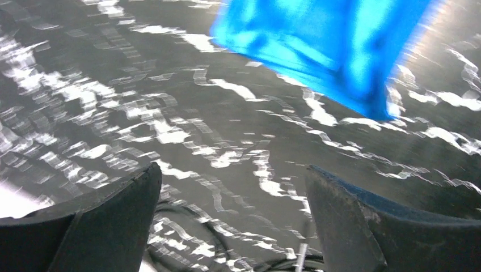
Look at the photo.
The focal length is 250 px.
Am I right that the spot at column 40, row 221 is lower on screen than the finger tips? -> yes
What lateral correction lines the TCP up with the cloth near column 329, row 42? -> 9.2 centimeters right
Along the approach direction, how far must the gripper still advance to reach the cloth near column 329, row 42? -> about 13.8 centimeters
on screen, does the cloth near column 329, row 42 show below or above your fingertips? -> above
